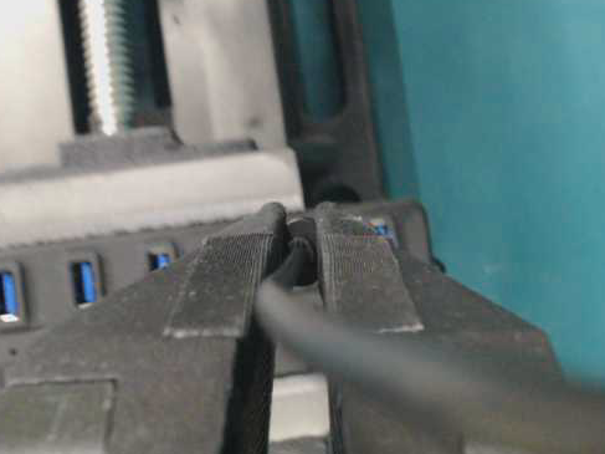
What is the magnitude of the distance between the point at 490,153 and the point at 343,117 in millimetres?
56

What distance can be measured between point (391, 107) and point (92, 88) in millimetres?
106

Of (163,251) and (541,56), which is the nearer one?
(163,251)

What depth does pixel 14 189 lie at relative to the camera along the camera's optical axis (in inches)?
8.94

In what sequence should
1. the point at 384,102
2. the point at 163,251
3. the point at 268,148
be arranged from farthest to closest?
1. the point at 384,102
2. the point at 268,148
3. the point at 163,251

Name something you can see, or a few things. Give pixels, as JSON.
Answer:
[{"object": "plug", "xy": [300, 238]}]

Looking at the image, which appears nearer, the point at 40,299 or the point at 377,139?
the point at 40,299

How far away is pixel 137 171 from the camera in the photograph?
22.9cm

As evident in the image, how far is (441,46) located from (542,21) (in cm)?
3.9

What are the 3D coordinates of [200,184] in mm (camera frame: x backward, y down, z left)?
(-230, -12, 29)

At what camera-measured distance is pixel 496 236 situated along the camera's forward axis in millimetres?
289

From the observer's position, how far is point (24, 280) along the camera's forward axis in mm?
224

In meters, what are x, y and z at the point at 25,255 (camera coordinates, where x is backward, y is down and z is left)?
(-0.225, 0.008, 0.077)

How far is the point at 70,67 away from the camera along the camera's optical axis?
25.7 cm

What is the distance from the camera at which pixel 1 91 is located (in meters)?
0.252

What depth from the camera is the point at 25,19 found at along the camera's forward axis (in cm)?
25.4

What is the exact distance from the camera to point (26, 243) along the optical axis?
0.227 meters
